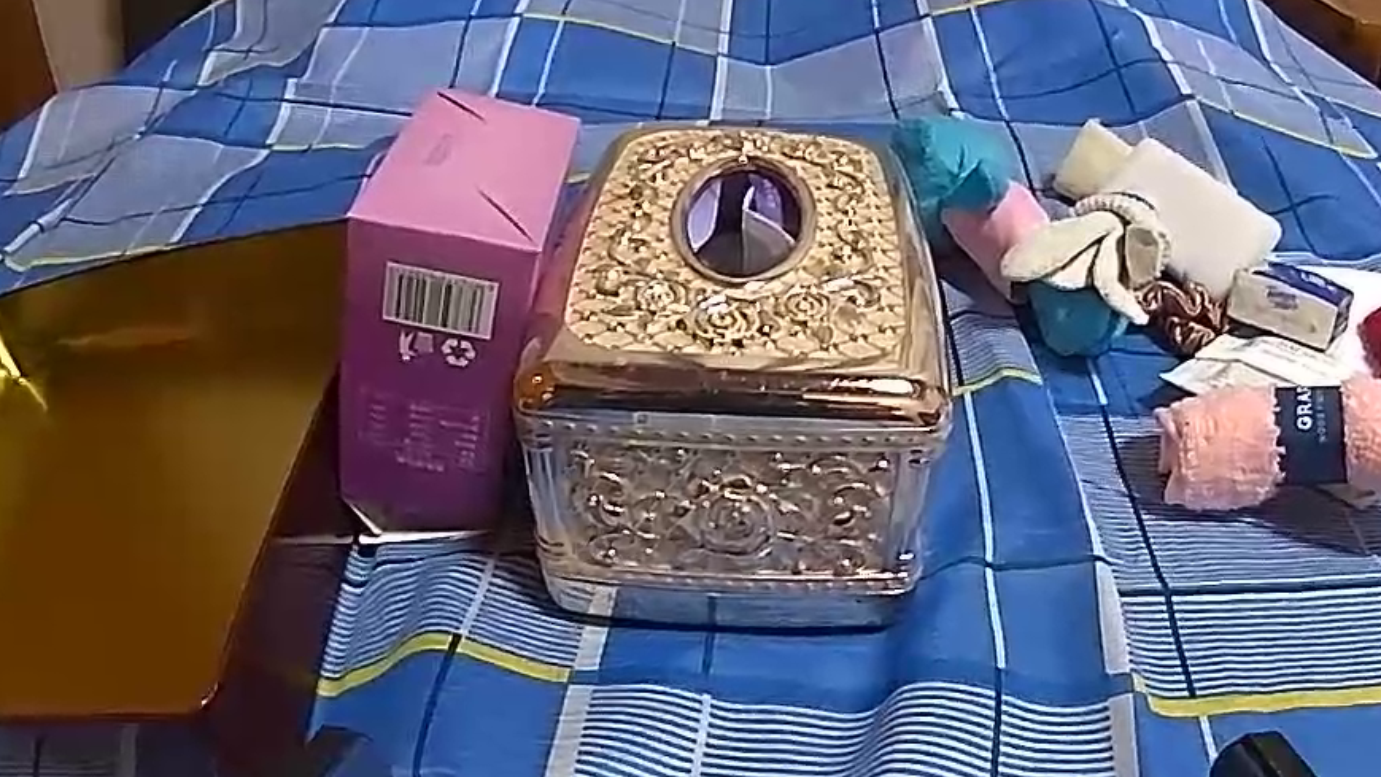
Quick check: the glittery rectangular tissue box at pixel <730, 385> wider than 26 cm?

no

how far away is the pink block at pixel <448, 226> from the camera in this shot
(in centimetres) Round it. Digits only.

26

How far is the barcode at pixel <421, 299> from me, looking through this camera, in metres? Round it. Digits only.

0.27

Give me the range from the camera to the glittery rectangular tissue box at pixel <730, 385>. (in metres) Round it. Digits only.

0.25

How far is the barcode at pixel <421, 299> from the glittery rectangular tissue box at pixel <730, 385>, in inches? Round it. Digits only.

4

